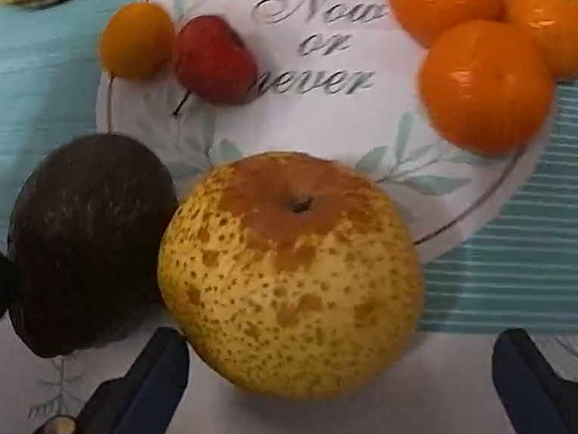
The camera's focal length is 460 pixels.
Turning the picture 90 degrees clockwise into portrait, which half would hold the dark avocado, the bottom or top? Top
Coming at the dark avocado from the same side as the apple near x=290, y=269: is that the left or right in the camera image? Right
